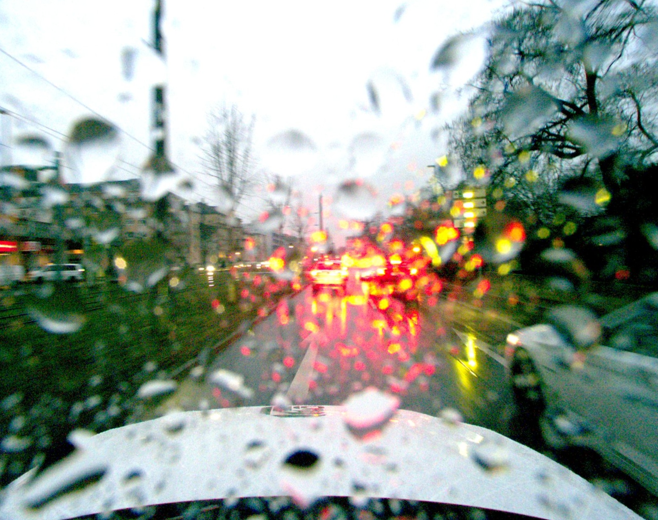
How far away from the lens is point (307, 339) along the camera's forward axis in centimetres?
761

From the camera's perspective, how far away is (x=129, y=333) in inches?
291

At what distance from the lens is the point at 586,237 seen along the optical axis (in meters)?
16.9

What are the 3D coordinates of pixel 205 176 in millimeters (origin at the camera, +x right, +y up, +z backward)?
(-4132, 2721, -12680)

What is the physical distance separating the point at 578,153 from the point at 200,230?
116ft

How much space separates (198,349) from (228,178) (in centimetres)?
783

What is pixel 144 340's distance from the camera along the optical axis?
6746 mm

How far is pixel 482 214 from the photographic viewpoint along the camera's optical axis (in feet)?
77.8

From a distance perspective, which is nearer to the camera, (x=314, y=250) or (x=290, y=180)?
(x=290, y=180)

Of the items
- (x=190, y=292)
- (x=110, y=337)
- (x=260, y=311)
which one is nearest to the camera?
(x=110, y=337)

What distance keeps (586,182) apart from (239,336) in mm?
25200

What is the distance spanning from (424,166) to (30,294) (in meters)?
22.5

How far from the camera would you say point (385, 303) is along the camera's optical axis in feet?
52.0

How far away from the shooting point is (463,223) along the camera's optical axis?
23878 millimetres

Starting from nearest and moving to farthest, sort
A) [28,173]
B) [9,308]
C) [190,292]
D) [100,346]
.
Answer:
[100,346] → [9,308] → [190,292] → [28,173]

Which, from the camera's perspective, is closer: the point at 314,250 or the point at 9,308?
the point at 9,308

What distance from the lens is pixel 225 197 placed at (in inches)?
505

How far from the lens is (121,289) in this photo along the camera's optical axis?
21037mm

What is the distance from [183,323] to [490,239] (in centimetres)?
2273

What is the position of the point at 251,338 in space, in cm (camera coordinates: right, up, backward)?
(-151, -149, -751)

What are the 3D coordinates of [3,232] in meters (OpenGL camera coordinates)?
(-32.94, 2.69, -36.51)

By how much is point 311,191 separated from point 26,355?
44676 mm

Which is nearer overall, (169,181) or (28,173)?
(169,181)
